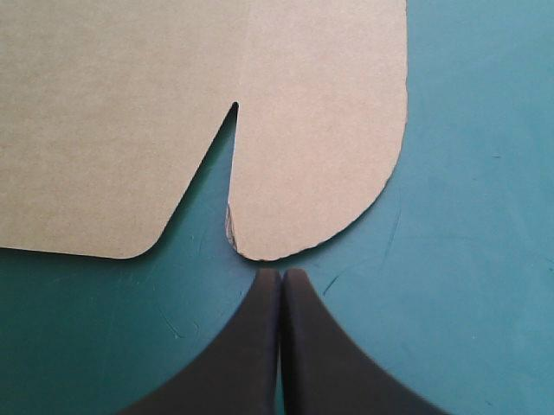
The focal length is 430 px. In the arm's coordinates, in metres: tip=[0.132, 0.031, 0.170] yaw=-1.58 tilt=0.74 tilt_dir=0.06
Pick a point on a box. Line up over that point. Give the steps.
Box: at (329, 137)
Spot straight below the gripper: (288, 322)
Offset right in the picture ≈ 0.022 m
Offset up in the picture ≈ 0.101 m
Picture right, in the arm's axes = (cos(yaw), sin(yaw)) = (cos(-1.58), sin(-1.58)) = (-0.009, -1.000)
Picture up, in the arm's axes = (-sin(yaw), cos(yaw)) = (1.000, -0.009)
Move = offset right * picture right + offset up * picture up = 0.022 * (-0.009, -1.000) + 0.101 * (1.000, -0.009) = (0.101, -0.023) m
New position = tip + move = (0.132, 0.031) + (0.101, -0.023) = (0.233, 0.008) m
Distance to move = sqrt(0.101^2 + (-0.023)^2) = 0.104 m
Lined up already (within 0.02 m)? 0.104 >= 0.02, so no
